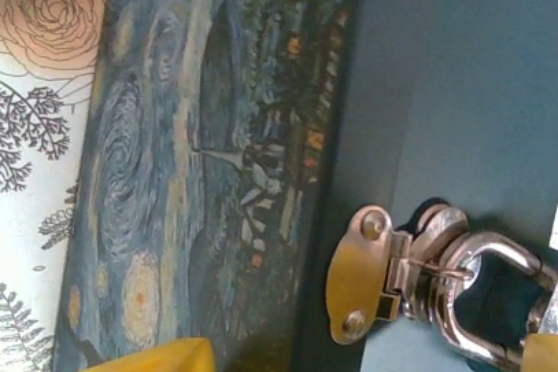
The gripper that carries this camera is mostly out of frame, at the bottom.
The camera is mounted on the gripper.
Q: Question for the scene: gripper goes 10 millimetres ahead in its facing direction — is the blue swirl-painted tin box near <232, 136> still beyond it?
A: yep
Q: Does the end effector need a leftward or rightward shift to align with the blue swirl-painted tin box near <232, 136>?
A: left
